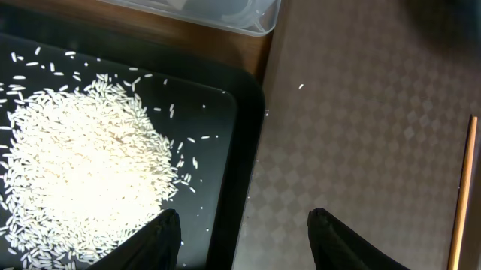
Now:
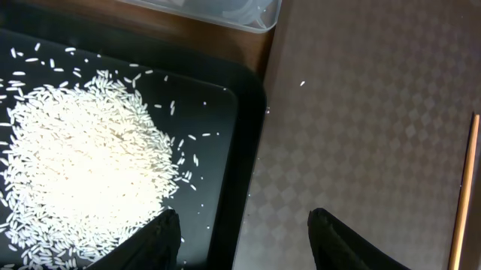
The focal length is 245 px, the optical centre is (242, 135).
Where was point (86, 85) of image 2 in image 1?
[85, 89]
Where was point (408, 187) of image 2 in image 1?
[407, 189]
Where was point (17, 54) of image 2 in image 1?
[18, 58]
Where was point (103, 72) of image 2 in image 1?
[102, 76]
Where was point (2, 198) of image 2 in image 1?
[2, 201]
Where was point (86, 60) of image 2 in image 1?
[86, 64]
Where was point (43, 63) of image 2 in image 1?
[43, 67]
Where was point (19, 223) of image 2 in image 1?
[18, 227]
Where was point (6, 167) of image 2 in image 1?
[6, 171]
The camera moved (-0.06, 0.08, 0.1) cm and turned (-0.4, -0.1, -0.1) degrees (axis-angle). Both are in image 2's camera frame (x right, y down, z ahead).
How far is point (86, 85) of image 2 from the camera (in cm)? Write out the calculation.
Match in image 1: (85, 89)
Lens distortion: small
With the camera's turn undone = (85, 89) rotated by (0.4, 0.1, 0.1) degrees = (85, 87)
Shift in y = 87 - 85 = 2 px, too small to triangulate
Depth by eye ~ 17.5 cm
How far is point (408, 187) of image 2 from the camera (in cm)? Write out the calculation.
Match in image 1: (407, 189)
Lens distortion: small
With the camera's turn undone = (407, 189) rotated by (0.4, 0.1, 0.1) degrees = (407, 188)
Shift in x = 407 - 408 = -1 px, too small to triangulate
Depth by eye ~ 25.8 cm
